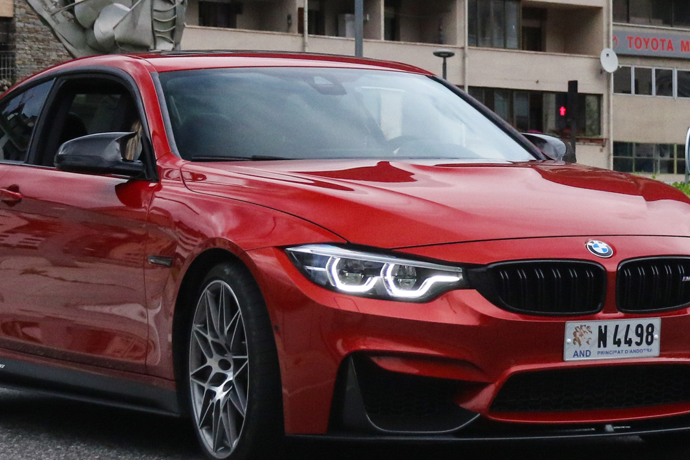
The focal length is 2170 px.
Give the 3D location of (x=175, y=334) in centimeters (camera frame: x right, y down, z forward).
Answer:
(-55, 34, 718)

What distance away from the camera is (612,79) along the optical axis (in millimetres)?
75492

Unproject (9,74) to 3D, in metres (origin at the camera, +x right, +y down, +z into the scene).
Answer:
(-8.48, -3.95, 55.31)

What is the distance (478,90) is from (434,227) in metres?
60.6

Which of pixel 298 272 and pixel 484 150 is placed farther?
pixel 484 150

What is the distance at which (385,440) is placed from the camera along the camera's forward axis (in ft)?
21.8

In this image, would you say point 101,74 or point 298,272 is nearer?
point 298,272

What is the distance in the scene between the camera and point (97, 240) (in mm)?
7680

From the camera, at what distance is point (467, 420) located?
660 centimetres

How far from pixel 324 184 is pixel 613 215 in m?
0.94

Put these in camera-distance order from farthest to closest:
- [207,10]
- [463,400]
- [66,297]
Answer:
[207,10] → [66,297] → [463,400]

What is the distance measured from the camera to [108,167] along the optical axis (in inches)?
298

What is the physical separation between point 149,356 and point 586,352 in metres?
1.56

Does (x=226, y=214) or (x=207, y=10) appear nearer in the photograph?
(x=226, y=214)

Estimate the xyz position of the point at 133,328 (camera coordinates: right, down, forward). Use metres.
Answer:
(-0.72, 0.34, 7.46)

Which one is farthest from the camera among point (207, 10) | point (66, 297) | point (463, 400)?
point (207, 10)

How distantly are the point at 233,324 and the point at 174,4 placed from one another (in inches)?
968

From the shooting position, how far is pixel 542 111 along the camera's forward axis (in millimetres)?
69182

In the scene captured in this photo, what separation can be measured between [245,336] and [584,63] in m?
63.7

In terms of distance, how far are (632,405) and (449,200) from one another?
87 cm

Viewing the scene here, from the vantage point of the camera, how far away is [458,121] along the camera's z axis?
8.25 meters

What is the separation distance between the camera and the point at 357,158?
7629 mm

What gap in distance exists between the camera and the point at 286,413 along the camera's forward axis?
22.0ft
